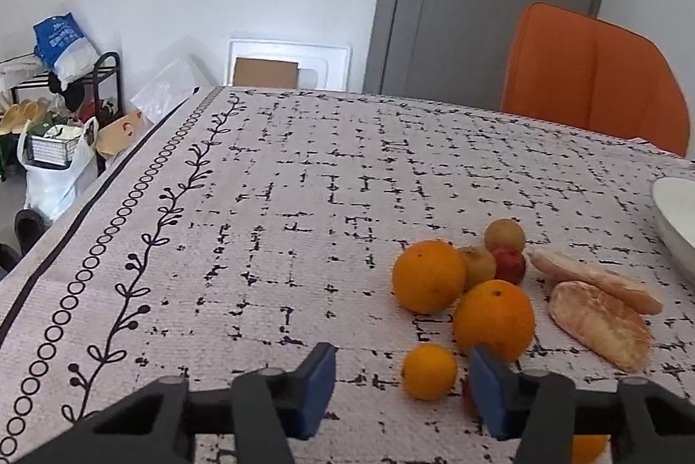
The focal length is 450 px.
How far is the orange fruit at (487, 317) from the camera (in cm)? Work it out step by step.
Actual size: about 3.9 cm
Edge pixels: (455, 312), (534, 325)
Size in pixels = sqrt((534 - 455)^2 + (325 - 312)^2) = 80 px
Distance from the camera = focal length * actual size / size in pixels = 450 * 3.9 / 80 = 21.9 cm
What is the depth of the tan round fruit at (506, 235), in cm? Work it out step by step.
Actual size: about 2.6 cm
Edge pixels: (485, 235), (524, 235)
Size in pixels = 524 - 485 = 39 px
Distance from the camera = focal length * actual size / size in pixels = 450 * 2.6 / 39 = 30.0 cm
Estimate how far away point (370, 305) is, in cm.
23.6
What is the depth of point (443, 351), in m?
0.19
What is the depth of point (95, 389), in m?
0.16
